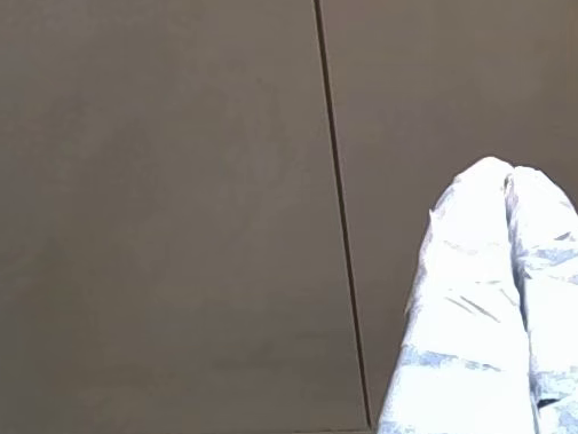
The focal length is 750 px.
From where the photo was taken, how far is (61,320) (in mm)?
910

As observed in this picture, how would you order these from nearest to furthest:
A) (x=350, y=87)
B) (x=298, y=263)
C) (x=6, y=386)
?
(x=350, y=87) < (x=298, y=263) < (x=6, y=386)

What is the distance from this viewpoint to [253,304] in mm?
869

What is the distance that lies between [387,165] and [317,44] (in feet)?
0.465

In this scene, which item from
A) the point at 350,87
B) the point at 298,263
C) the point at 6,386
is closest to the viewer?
the point at 350,87

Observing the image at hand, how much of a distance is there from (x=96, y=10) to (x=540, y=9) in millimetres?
351

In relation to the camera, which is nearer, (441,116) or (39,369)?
(441,116)

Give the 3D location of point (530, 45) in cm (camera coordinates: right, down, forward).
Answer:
(20.0, -14.5, 60.4)

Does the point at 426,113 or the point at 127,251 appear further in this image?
the point at 127,251

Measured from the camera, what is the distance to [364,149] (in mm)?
700

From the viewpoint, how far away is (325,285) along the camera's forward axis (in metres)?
0.837

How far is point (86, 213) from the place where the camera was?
78.7 centimetres

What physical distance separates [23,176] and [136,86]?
160 millimetres

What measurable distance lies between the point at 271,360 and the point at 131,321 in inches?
6.69

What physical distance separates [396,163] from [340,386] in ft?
1.246

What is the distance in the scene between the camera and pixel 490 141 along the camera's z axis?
675 millimetres

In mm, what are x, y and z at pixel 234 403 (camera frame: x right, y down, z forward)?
(-69, 243, 1016)

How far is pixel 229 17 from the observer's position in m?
0.621

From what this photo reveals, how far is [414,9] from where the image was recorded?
597 mm

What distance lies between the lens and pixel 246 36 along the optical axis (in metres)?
0.631

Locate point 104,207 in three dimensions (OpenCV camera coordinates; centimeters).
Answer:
(-17.4, -1.0, 78.0)

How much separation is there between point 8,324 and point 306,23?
525mm

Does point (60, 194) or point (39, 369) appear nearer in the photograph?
point (60, 194)
